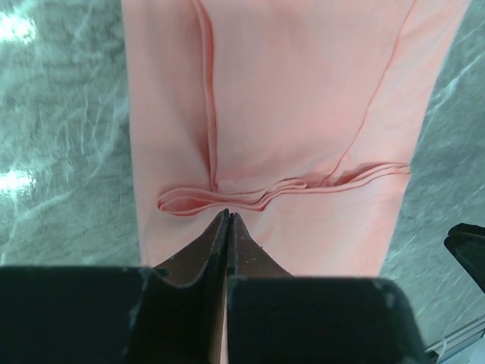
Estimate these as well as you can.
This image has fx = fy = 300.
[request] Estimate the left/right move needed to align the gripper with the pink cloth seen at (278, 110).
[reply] Around 2.9 cm to the right.
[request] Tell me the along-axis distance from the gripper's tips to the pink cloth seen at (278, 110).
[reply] 7.8 cm in the pointing direction.
